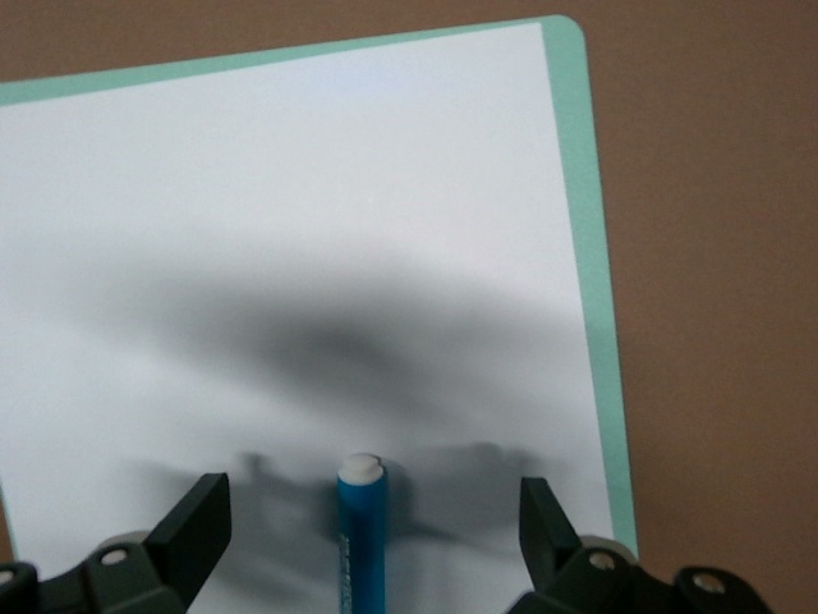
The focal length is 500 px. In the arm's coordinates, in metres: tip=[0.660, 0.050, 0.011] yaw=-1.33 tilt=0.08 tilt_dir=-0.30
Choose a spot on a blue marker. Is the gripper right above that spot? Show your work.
Blue marker: pixel (362, 537)
Spot straight below the gripper: (379, 483)
Gap right in the picture ≈ -0.006 m
Gap up in the picture ≈ -0.018 m
Picture right, in the arm's axes = (cos(yaw), sin(yaw)) = (cos(-1.33), sin(-1.33)) = (0.238, -0.971)
Picture up, in the arm's axes = (-sin(yaw), cos(yaw)) = (0.971, 0.238)
Move = gap right × picture right + gap up × picture up = -0.006 × (0.238, -0.971) + (-0.018) × (0.971, 0.238) = (-0.019, 0.002) m
Goal = tip + move = (0.660, 0.050) + (-0.019, 0.002) = (0.641, 0.052) m
Distance to move = √((-0.019)² + 0.002²) = 0.019 m
Lined up (within 0.02 m)? 0.019 < 0.02, so yes
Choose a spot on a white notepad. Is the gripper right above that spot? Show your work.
White notepad: pixel (318, 256)
Spot straight below the gripper: (379, 483)
Gap right in the picture ≈ -0.020 m
Gap up in the picture ≈ 0.078 m
Picture right, in the arm's axes = (cos(yaw), sin(yaw)) = (cos(-1.33), sin(-1.33)) = (0.238, -0.971)
Picture up, in the arm's axes = (-sin(yaw), cos(yaw)) = (0.971, 0.238)
Move = gap right × picture right + gap up × picture up = -0.020 × (0.238, -0.971) + 0.078 × (0.971, 0.238) = (0.071, 0.038) m
Goal = tip + move = (0.660, 0.050) + (0.071, 0.038) = (0.731, 0.088) m
Distance to move = √(0.071² + 0.038²) = 0.081 m
Lined up (within 0.02 m)? 0.081 ≥ 0.02, so no
